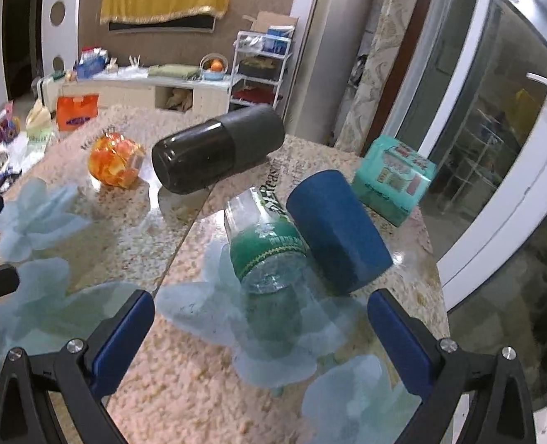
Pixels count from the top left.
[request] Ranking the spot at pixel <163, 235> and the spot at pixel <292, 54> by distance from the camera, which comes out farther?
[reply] It's the spot at pixel <292, 54>.
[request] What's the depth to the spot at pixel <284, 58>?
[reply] Somewhere near 1.30 m.
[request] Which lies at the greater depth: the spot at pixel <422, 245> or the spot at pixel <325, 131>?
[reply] The spot at pixel <325, 131> sits farther back.
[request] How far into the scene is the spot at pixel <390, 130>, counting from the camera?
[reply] 1.40 m.
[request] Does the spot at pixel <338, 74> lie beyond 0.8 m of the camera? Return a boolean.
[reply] True
